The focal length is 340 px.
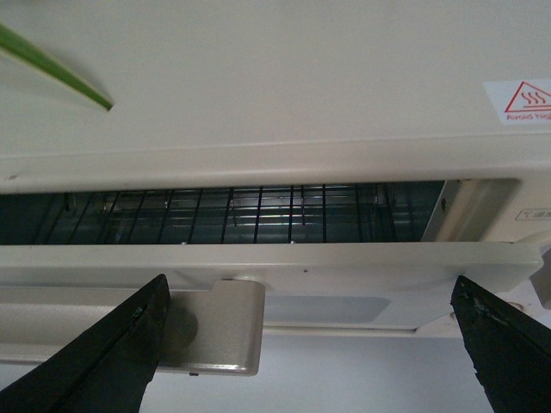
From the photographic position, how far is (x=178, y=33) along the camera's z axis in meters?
0.160

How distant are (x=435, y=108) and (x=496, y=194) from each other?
3.4cm

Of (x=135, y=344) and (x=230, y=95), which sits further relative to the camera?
(x=230, y=95)

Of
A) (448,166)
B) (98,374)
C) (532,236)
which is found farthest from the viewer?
(532,236)

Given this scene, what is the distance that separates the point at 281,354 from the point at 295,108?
202 millimetres

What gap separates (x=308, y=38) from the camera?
0.478 feet

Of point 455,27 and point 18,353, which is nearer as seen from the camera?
point 18,353

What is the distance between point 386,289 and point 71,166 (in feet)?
0.383

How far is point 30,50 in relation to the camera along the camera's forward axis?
120 millimetres

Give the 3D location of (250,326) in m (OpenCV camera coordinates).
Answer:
(-0.008, 0.034, 0.100)

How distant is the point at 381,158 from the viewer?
0.338 feet

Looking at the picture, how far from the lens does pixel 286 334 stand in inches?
10.49

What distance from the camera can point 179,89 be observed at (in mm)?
133

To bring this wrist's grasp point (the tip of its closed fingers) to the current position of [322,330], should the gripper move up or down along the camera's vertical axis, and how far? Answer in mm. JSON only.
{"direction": "down", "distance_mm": 61}

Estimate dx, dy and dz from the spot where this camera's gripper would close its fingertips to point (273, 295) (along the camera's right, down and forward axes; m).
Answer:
(-0.009, 0.010, 0.029)

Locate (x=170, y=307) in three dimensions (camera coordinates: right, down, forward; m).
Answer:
(-0.033, 0.030, 0.106)

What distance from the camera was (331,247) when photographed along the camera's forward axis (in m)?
0.105

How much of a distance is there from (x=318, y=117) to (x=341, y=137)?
0.48 inches

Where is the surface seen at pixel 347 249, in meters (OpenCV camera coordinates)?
(0.022, 0.012, 0.104)

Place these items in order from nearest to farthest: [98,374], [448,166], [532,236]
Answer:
1. [98,374]
2. [448,166]
3. [532,236]

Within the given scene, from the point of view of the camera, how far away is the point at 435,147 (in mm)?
103

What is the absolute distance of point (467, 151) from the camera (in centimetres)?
10.1

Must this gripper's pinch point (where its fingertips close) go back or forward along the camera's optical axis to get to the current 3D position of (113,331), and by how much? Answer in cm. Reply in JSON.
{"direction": "back", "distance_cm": 2.5}

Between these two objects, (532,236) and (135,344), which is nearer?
(135,344)

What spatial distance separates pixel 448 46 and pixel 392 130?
5.4 cm

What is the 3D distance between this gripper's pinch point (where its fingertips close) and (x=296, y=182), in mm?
32

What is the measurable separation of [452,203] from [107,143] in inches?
4.87
